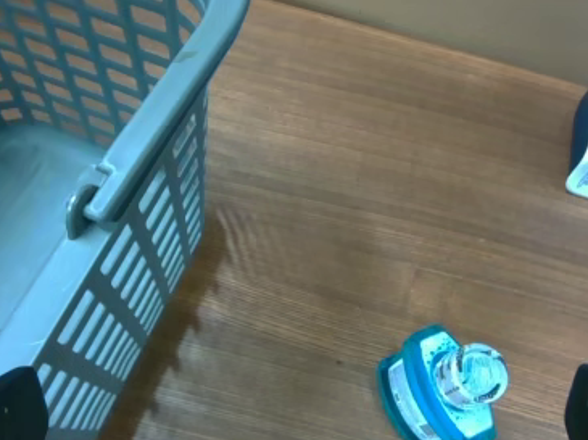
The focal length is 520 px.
The mouthwash bottle lies at roughly 29.9 centimetres from the camera.
To reach the mouthwash bottle, the hand has to go right.
